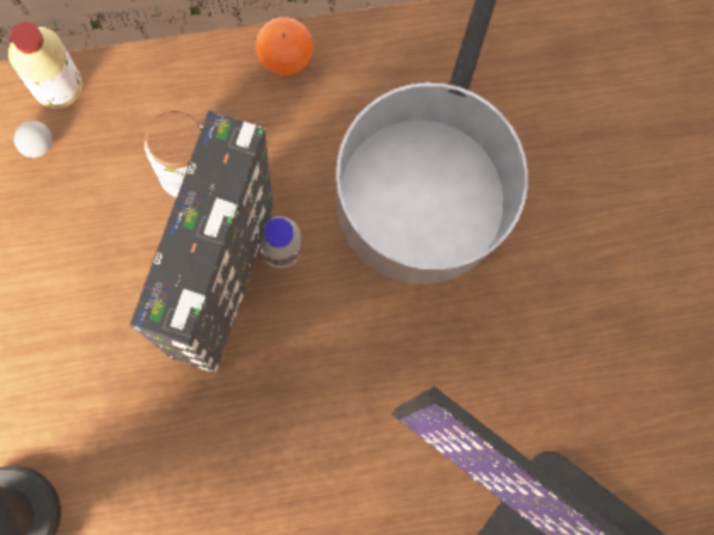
nearer to lens (pixel <411, 118> / the box located at <208, 244>): The box located at <208, 244>.
lens-to-bottle located at <45, 65> distance: 1.16 meters.
the pot located at <433, 166> distance from viewpoint: 1.28 meters.
lens-to-pixel <699, 161> distance: 1.30 meters.
line length pixel <411, 118> to the box located at <208, 244>: 0.41 meters.
pixel <464, 176> z-depth: 1.28 meters.
pixel <50, 80> range from camera: 1.19 meters.
pixel <368, 174> depth (from camera): 1.27 meters.
